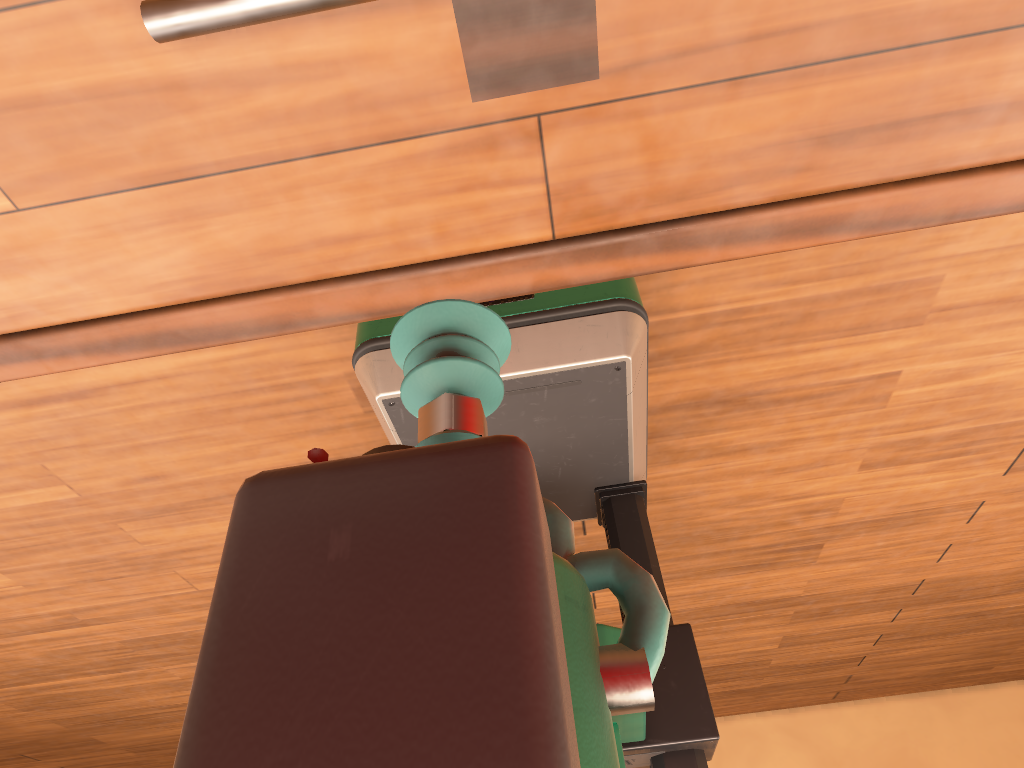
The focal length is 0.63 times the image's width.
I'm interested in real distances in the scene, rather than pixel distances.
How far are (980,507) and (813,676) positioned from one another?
5.223 feet

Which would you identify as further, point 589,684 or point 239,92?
point 239,92

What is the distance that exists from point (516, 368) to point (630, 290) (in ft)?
0.738

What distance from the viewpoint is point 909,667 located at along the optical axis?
10.475 feet

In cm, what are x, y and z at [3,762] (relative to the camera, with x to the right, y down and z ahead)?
(-252.1, 187.7, 323.3)

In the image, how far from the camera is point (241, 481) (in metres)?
1.592

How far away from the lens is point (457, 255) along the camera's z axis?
2.048ft

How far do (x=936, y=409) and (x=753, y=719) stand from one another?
2704 mm

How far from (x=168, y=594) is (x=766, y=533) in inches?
73.01

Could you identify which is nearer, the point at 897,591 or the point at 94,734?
the point at 897,591

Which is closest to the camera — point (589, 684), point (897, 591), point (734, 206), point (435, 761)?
point (435, 761)

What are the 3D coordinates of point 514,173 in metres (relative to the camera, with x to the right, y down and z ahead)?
(0.002, -0.180, 0.559)

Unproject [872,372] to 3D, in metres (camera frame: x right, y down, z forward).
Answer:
(0.809, -0.026, 1.462)

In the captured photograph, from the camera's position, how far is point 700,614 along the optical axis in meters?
2.468

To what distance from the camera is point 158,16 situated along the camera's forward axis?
0.427 meters

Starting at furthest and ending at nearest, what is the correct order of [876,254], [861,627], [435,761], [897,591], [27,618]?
[861,627]
[897,591]
[27,618]
[876,254]
[435,761]

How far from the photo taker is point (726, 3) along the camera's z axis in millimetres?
470

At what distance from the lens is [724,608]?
2.441 m

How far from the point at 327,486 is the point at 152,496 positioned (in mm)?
1794

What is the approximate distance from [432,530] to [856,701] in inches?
171.34

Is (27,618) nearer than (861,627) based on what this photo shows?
Yes

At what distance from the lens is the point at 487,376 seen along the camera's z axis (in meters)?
0.122

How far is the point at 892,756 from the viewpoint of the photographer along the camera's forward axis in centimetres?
339.0
